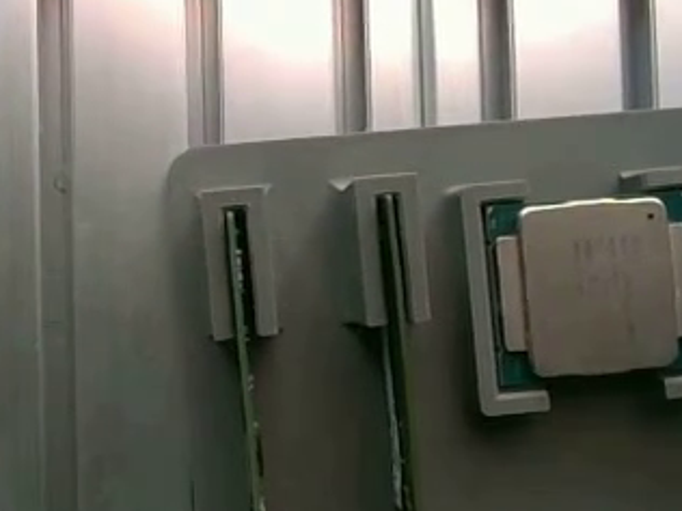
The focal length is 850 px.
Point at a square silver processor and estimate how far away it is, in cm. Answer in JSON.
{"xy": [598, 266], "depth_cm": 21.0}
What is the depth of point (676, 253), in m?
0.212
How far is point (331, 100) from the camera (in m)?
0.230
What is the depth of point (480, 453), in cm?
22.1
